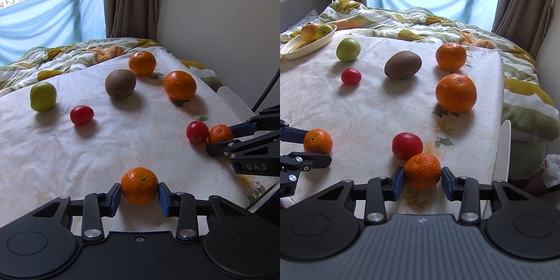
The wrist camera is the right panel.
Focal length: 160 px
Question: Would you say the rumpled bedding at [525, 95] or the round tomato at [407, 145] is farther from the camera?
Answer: The rumpled bedding

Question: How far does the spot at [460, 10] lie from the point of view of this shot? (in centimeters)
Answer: 106.3 cm

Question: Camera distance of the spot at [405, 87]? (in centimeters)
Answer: 24.0 cm

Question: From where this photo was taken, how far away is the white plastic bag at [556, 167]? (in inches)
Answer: 17.9 in

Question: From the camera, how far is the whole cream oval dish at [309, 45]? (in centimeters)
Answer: 27.3 cm

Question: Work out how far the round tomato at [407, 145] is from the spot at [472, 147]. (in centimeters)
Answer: 7.6 cm

